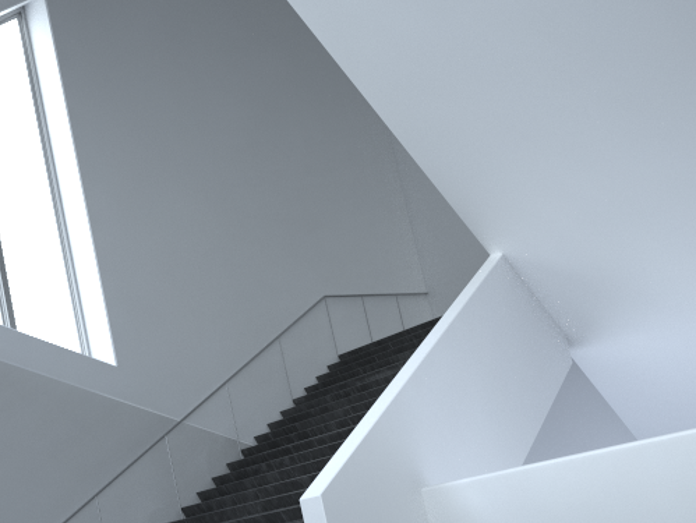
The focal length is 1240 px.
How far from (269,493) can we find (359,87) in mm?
5713

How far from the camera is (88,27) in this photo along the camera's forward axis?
19684 mm

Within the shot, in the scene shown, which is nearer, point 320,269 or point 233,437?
point 233,437

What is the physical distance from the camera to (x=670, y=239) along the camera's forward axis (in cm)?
1367

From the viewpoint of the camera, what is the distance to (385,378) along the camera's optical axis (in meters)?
18.3

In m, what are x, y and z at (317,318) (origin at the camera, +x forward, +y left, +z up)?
(22.08, 0.54, -1.02)

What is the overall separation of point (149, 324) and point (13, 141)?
11.1 ft

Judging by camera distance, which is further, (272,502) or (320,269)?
(320,269)

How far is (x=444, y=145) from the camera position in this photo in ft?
46.6

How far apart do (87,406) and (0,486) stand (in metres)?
1.87

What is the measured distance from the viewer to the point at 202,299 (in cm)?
1993

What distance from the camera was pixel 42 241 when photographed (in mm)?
18518

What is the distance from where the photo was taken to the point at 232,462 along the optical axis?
19124mm

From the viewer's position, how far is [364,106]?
25.3m

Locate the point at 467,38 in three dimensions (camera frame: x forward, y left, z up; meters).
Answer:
(12.18, -1.19, 2.20)

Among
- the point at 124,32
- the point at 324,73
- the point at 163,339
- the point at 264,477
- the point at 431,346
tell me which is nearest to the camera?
the point at 431,346

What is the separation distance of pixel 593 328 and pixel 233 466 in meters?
6.13

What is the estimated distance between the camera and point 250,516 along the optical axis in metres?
15.4

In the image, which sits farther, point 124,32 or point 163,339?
point 124,32

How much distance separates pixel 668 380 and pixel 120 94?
376 inches

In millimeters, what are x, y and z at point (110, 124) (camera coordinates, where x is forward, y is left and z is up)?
(19446, 3685, 2128)

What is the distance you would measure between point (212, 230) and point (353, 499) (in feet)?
33.5

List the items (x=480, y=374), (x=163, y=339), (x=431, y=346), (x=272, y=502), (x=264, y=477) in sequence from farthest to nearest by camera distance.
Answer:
(x=163, y=339) > (x=264, y=477) > (x=272, y=502) > (x=480, y=374) > (x=431, y=346)
